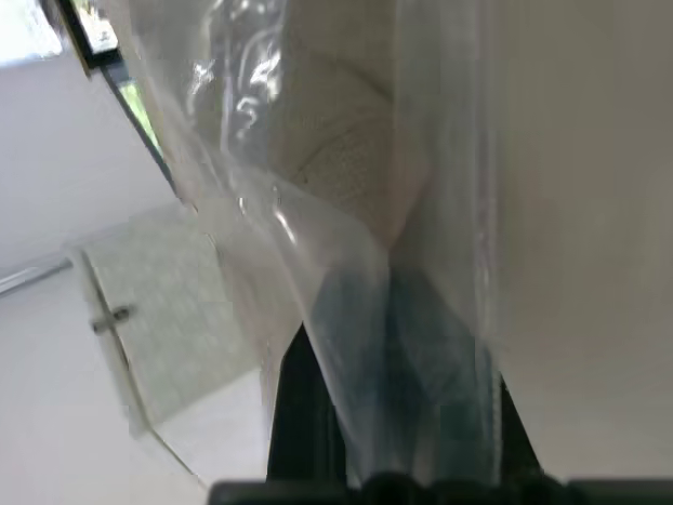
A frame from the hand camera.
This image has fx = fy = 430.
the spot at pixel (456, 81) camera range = 10.0 cm.
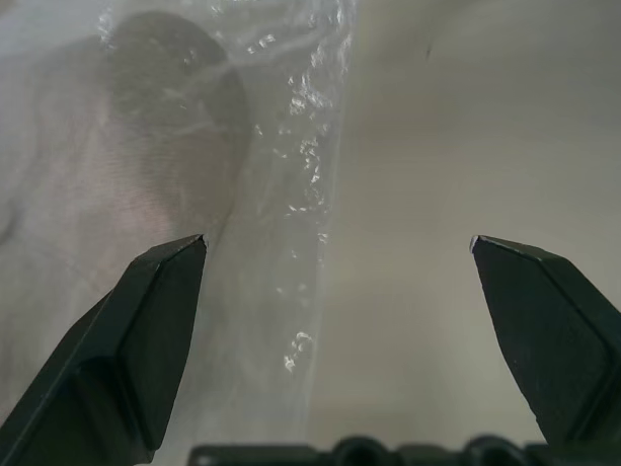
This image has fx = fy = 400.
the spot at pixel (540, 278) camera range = 7.6 cm.
